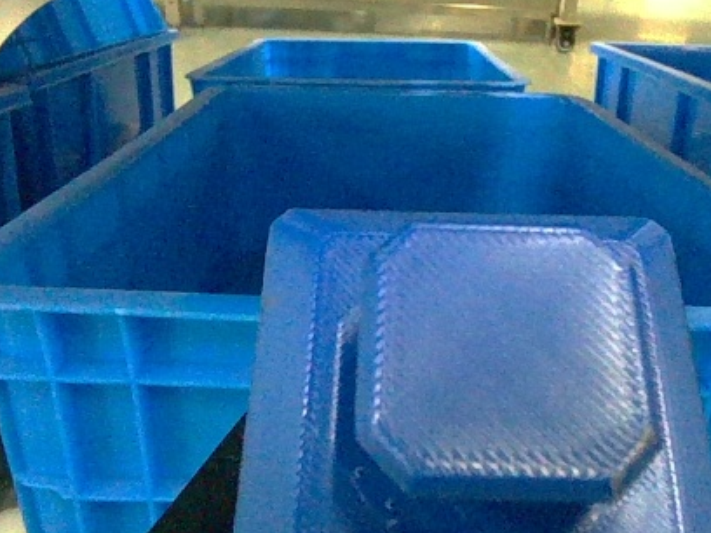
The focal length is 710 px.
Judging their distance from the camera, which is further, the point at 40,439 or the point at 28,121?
the point at 28,121

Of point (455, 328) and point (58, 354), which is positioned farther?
point (58, 354)

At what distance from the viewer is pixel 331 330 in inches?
2.56

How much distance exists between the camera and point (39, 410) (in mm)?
231

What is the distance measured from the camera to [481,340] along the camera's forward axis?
0.200 ft

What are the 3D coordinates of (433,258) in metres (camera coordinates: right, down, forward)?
(0.007, -0.001, 0.064)

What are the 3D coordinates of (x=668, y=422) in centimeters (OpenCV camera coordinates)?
(2.8, 1.4, 6.2)

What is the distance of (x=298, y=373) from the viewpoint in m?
0.064

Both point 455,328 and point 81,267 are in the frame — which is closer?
point 455,328

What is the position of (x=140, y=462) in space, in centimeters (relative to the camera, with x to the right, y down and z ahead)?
(-7.0, 6.5, 23.6)

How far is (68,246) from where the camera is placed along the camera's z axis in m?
0.293

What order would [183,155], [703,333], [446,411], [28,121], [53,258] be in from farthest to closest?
1. [28,121]
2. [183,155]
3. [53,258]
4. [703,333]
5. [446,411]

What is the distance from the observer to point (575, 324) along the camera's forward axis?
0.063 metres

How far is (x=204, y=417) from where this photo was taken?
0.227m

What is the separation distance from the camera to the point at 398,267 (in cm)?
6.4

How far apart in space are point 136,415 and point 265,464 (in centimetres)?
17.3

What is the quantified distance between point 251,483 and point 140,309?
15.1cm

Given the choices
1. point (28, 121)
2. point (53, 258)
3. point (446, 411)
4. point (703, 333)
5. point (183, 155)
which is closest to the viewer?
point (446, 411)

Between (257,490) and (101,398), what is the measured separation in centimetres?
18.0

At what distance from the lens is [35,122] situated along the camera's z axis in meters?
0.616

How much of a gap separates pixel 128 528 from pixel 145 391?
6.2 centimetres

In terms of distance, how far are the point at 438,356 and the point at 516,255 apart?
1.3 cm

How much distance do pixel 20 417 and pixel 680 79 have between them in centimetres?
67.4
